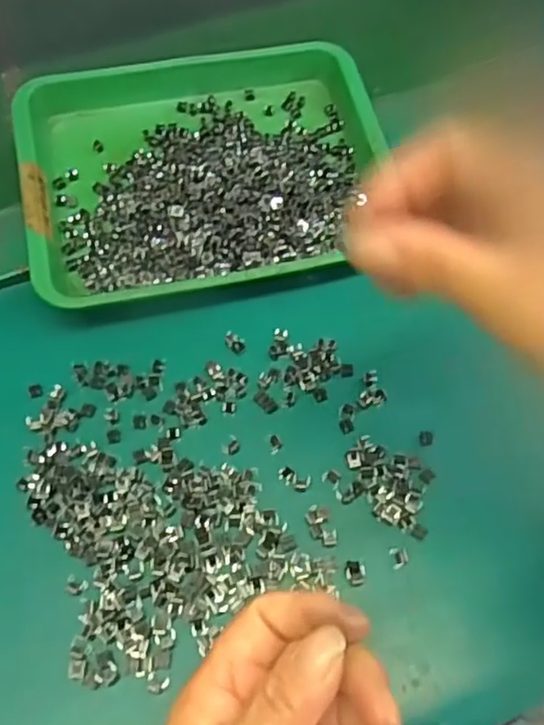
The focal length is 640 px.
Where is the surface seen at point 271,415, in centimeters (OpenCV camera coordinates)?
(0.0, 2.8, 33.0)

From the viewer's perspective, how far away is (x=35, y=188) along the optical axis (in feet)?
1.209

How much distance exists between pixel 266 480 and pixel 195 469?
3.5 centimetres

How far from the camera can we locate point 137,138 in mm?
409

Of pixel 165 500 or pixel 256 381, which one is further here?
pixel 256 381

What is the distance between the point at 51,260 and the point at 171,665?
8.60 inches

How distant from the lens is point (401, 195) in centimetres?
20.8

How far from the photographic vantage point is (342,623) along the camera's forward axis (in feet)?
0.725

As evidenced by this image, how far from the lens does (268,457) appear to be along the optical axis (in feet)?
1.039

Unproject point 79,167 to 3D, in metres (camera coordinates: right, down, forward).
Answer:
(-0.120, -0.121, 0.399)

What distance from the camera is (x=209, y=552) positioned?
291mm

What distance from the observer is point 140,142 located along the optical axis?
1.333ft

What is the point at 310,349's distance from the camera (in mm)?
347

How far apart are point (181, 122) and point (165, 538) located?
0.266 metres

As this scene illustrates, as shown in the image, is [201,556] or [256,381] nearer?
[201,556]

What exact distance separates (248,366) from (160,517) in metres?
0.092

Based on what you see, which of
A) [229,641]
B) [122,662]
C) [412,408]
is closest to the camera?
[229,641]

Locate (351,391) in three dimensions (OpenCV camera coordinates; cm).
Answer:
(4.2, 1.6, 33.6)

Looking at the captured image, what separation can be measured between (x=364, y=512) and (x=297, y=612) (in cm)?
8.1

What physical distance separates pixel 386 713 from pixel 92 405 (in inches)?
7.99

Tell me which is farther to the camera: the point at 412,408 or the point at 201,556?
the point at 412,408

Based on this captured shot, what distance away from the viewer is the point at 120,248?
371 millimetres

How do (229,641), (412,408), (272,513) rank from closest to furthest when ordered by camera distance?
(229,641)
(272,513)
(412,408)
